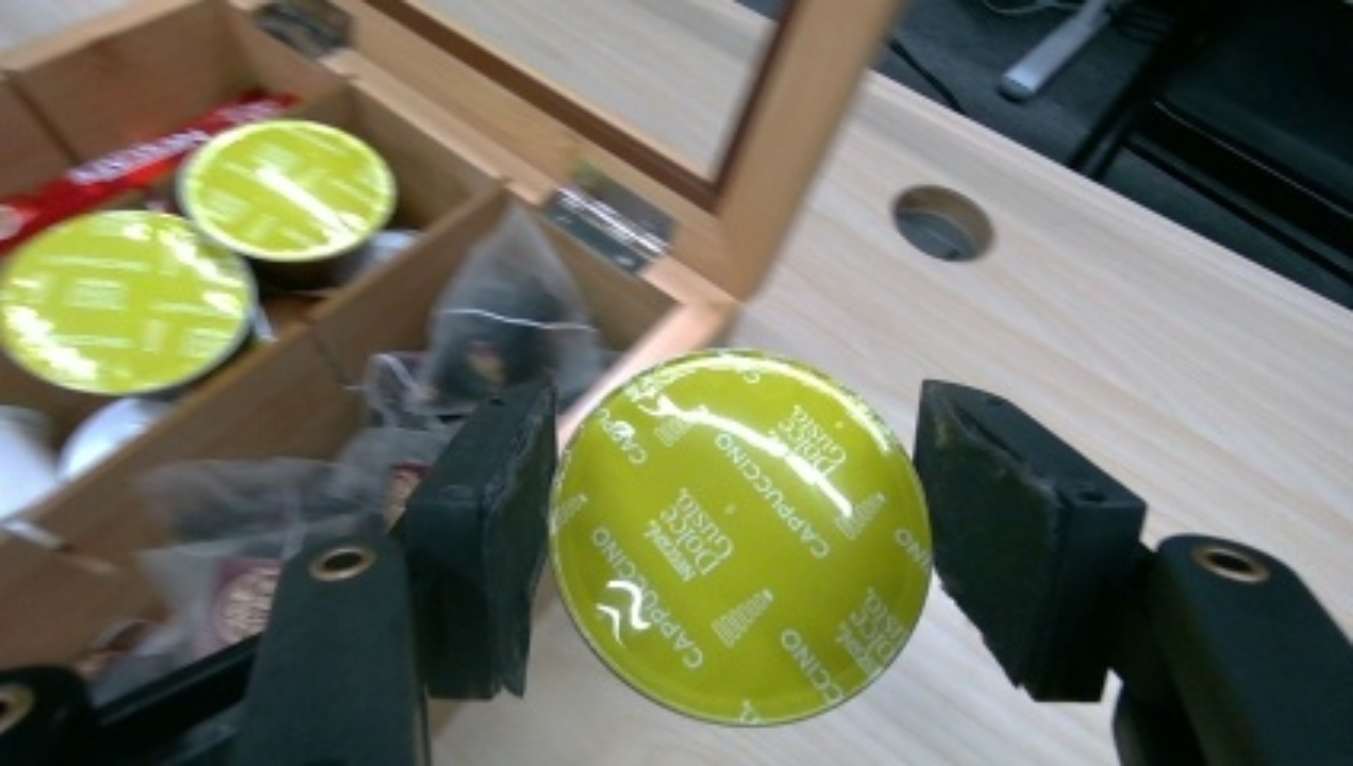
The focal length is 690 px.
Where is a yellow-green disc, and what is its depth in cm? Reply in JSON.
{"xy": [738, 521], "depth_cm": 8.3}
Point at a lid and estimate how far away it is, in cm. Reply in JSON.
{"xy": [285, 183], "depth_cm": 19.6}
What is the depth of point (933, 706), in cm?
21.1
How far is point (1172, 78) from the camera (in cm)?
83.3
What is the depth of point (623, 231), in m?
0.200
